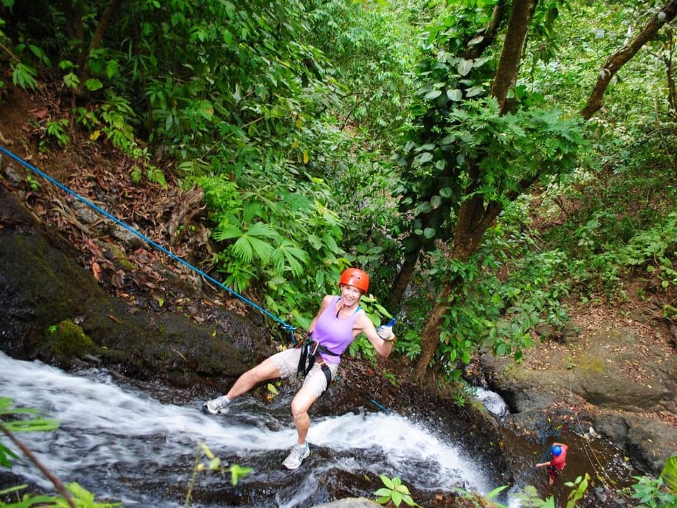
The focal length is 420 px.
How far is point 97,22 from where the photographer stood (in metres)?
4.47

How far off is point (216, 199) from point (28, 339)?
2.19 meters

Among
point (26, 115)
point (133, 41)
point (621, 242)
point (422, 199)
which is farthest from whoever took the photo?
point (621, 242)

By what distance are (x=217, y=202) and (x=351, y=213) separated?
2.76 meters

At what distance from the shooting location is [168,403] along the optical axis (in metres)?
3.48

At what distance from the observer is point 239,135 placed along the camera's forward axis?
5.23m

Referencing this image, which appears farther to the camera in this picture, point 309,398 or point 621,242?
point 621,242

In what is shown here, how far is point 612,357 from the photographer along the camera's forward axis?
27.5 ft

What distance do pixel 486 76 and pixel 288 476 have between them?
4.96 meters

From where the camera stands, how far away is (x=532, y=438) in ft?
22.6

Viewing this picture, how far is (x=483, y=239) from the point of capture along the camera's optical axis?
5.67 metres

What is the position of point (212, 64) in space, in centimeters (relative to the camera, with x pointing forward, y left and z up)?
(449, 136, 203)

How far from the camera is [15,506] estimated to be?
0.89 meters

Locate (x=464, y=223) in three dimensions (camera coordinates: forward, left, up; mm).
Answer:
(5301, -1593, 391)

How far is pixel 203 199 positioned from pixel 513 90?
3.57 m

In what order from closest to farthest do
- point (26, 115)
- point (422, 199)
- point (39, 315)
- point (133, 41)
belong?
point (39, 315) → point (26, 115) → point (133, 41) → point (422, 199)

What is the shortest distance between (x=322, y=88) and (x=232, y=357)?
13.5 ft

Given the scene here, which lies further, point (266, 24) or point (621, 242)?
point (621, 242)

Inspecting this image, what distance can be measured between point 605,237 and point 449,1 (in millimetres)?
8601

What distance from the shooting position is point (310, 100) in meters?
5.91

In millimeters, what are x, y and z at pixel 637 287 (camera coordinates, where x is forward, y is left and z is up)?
(9402, -6686, -755)

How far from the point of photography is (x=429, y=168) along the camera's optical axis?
19.1ft
